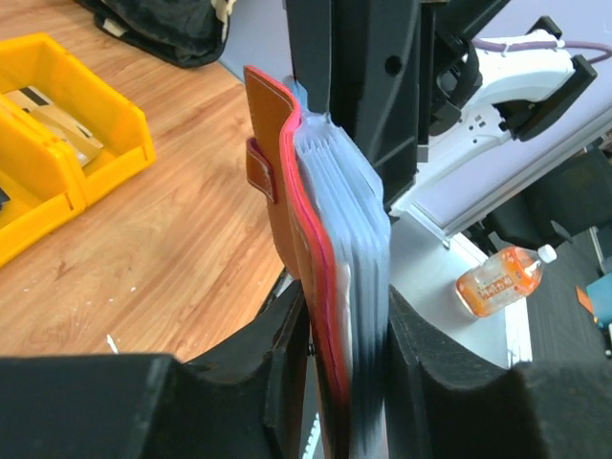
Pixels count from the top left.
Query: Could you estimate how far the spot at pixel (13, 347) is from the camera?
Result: Its depth is about 15.6 in.
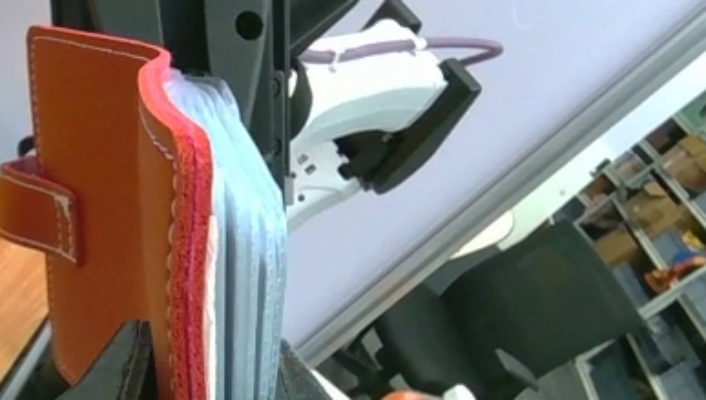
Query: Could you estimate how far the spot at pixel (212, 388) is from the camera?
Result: Its depth is about 3.9 in.
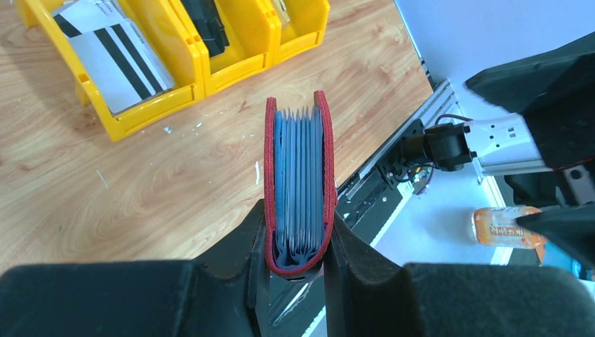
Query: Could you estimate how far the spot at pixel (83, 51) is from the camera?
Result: Its depth is about 12.6 in.
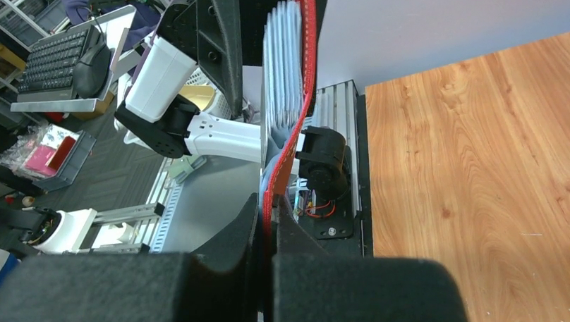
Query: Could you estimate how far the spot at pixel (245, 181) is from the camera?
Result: Its depth is about 28.0 in.
